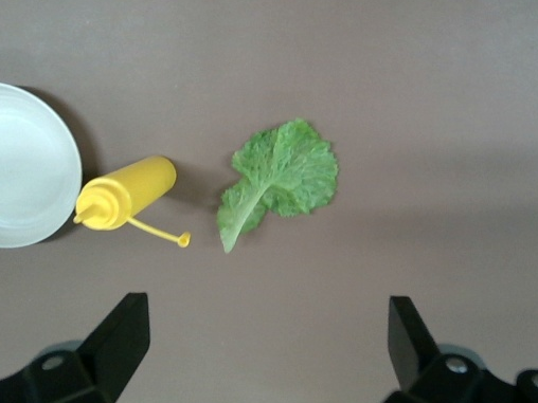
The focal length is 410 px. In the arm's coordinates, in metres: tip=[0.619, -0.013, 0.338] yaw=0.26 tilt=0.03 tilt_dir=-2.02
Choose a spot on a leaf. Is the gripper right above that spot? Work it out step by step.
Leaf: pixel (288, 167)
Going straight down, the gripper lands at: (293, 168)
Gap right in the picture ≈ -0.006 m
Gap up in the picture ≈ 0.002 m
Picture right, in the arm's axes = (cos(yaw), sin(yaw)) = (cos(0.26), sin(0.26)) = (0.966, 0.257)
Picture up, in the arm's axes = (-sin(yaw), cos(yaw)) = (-0.257, 0.966)
Move = gap right · picture right + gap up · picture up = -0.006 · (0.966, 0.257) + 0.002 · (-0.257, 0.966) = (-0.006, 0.000) m
New position = tip + move = (0.619, -0.013) + (-0.006, 0.000) = (0.613, -0.013) m
Distance to move = √((-0.006)² + 0.000²) = 0.006 m
Lined up (within 0.02 m)? 0.006 < 0.02, so yes
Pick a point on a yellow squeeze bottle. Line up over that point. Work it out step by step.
Yellow squeeze bottle: pixel (109, 202)
Going straight down, the gripper lands at: (293, 168)
Gap right in the picture ≈ -0.156 m
Gap up in the picture ≈ -0.005 m
Picture right, in the arm's axes = (cos(yaw), sin(yaw)) = (cos(0.26), sin(0.26)) = (0.966, 0.257)
Picture up, in the arm's axes = (-sin(yaw), cos(yaw)) = (-0.257, 0.966)
Move = gap right · picture right + gap up · picture up = -0.156 · (0.966, 0.257) + (-0.005) · (-0.257, 0.966) = (-0.149, -0.045) m
New position = tip + move = (0.619, -0.013) + (-0.149, -0.045) = (0.470, -0.058) m
Distance to move = √((-0.149)² + (-0.045)²) = 0.156 m
Lined up to begin with (within 0.02 m)? 0.156 ≥ 0.02, so no
